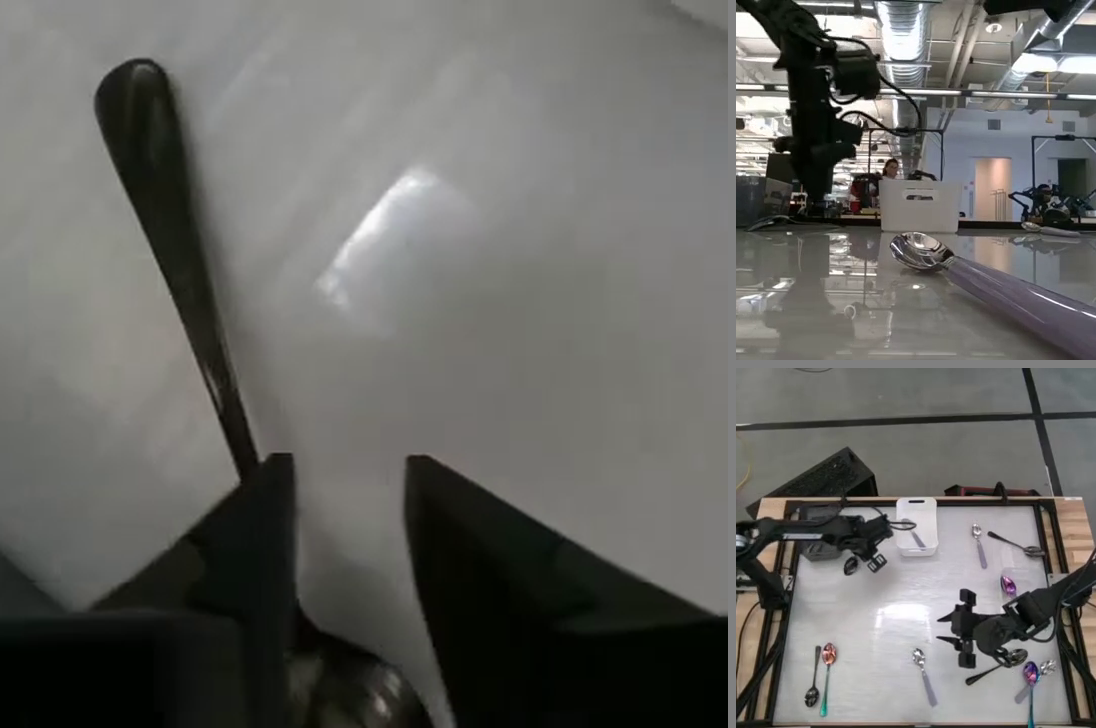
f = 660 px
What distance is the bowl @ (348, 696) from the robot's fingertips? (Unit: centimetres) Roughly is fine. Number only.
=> 8
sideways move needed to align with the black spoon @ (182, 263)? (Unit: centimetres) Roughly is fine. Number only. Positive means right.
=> -4
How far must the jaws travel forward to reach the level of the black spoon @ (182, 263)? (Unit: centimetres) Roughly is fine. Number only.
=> 6
